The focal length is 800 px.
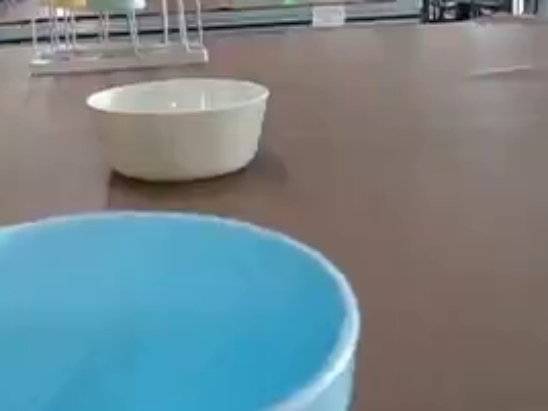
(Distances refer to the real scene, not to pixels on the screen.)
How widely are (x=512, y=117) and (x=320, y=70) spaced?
0.305 m

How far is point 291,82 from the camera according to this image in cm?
82.9

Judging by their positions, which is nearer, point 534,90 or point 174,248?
point 174,248

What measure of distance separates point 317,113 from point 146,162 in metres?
0.232

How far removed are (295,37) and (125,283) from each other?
1.103 meters

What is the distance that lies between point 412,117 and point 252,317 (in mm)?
524

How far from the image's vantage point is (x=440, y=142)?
572mm

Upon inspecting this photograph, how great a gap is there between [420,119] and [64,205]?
30.9 centimetres

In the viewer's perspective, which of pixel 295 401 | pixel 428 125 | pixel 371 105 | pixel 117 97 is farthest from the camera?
pixel 371 105

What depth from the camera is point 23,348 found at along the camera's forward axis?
0.147 m

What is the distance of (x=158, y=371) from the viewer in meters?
0.154

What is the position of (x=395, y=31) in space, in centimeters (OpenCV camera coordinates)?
(18.2, -26.5, 122.1)

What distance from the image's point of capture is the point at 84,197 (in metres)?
0.460

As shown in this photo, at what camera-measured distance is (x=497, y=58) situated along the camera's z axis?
931 millimetres

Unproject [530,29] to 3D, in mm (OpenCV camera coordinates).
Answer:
(371, -259, 1199)

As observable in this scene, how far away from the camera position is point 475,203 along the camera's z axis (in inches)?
17.36

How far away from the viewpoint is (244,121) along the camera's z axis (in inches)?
19.34

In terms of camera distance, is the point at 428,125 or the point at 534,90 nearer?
the point at 428,125

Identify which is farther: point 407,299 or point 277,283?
point 407,299

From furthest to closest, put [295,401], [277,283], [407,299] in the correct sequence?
[407,299]
[277,283]
[295,401]

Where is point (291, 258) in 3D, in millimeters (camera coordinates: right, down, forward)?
(3, 9, 137)

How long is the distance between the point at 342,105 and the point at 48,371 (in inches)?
22.54

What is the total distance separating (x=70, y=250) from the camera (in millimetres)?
148
